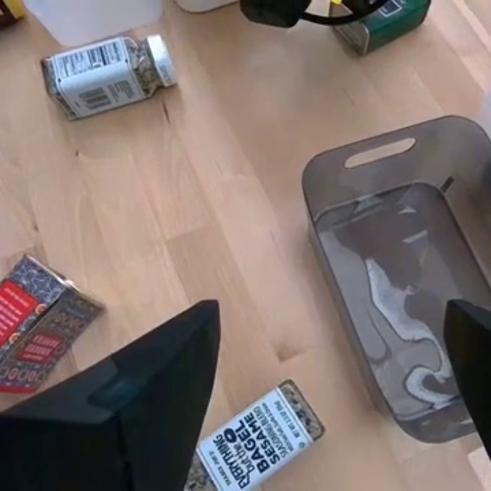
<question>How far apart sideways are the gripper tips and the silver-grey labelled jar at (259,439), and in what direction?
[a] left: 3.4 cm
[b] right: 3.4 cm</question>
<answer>a</answer>
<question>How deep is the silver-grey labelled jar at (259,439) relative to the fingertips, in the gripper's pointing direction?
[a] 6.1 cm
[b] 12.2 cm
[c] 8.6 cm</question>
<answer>b</answer>
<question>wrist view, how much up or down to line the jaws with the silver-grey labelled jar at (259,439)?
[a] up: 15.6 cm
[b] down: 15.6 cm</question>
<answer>b</answer>
